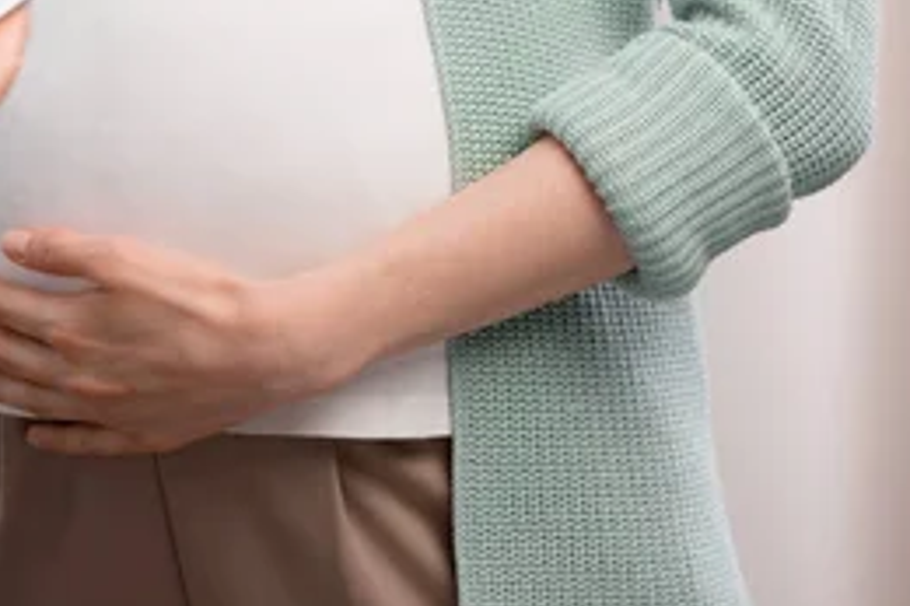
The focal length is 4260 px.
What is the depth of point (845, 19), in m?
1.714
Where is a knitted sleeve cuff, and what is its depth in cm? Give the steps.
Position in the image: (670, 155)
Edge pixels: (610, 57), (729, 246)
Size in pixels = √((729 − 610)² + (246 − 57)²) = 223 px
Physical size ≈ 8.9 cm
Distance = focal length × physical size ÷ size in pixels = 4260 × 8.9 ÷ 223 = 170.0 cm
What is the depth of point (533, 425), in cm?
173.9
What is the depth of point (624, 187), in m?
1.685
